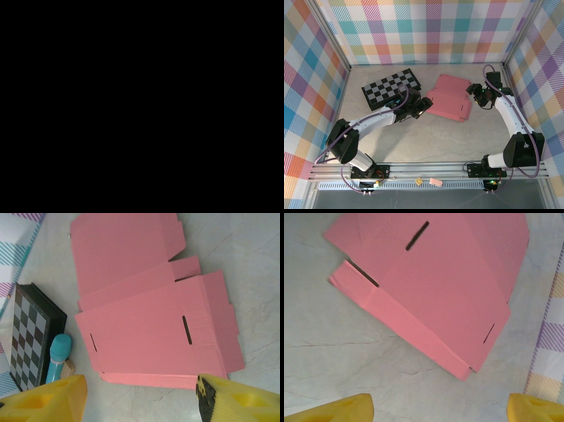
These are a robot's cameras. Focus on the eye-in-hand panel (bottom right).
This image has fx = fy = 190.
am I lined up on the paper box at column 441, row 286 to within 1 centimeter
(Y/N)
N.
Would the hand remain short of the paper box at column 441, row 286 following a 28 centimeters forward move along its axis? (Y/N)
N.
